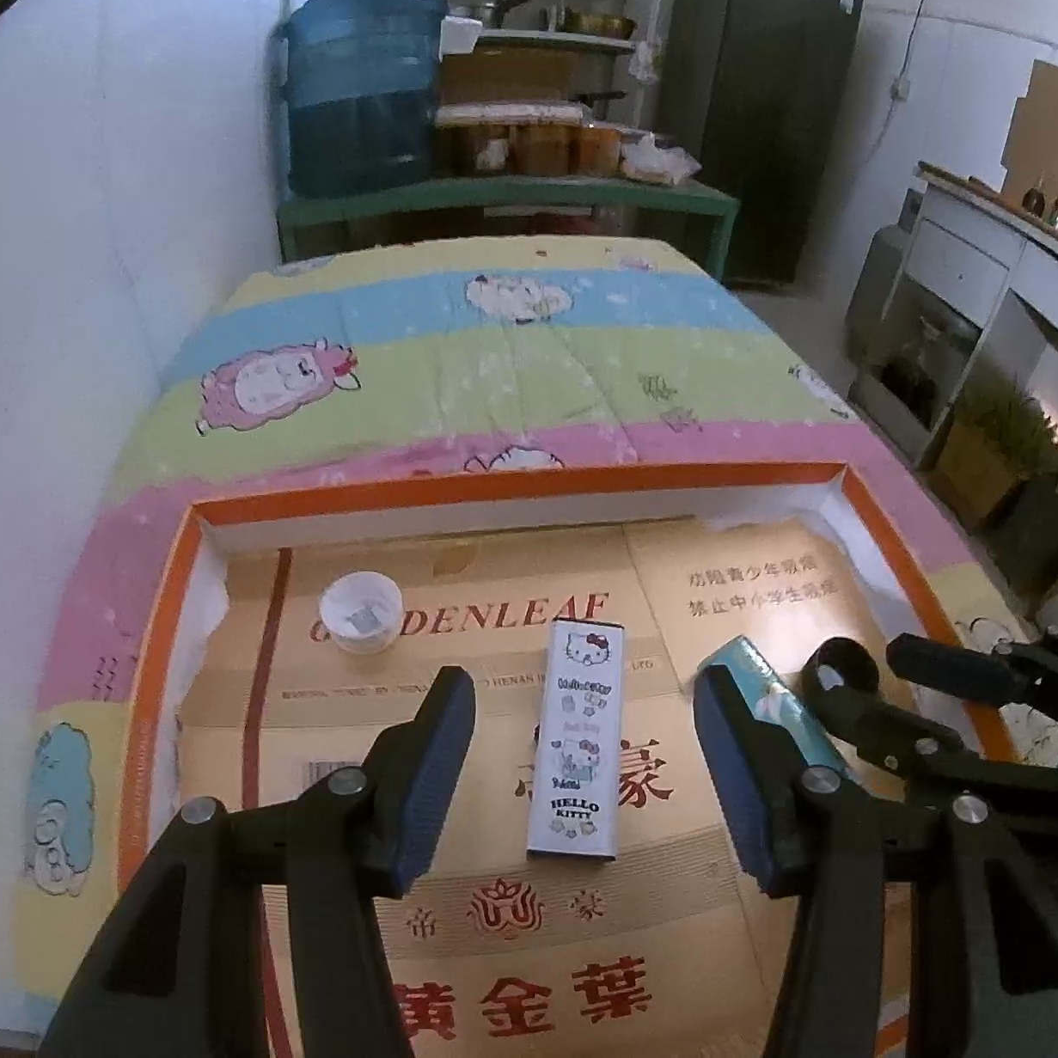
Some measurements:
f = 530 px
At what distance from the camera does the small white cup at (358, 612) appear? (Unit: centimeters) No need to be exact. about 17 centimeters
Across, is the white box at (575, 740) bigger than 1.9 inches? no
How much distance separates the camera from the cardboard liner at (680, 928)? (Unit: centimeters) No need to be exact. about 13 centimeters
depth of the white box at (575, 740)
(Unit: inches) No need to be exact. about 6 inches
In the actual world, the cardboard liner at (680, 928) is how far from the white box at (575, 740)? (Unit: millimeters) about 69 millimeters
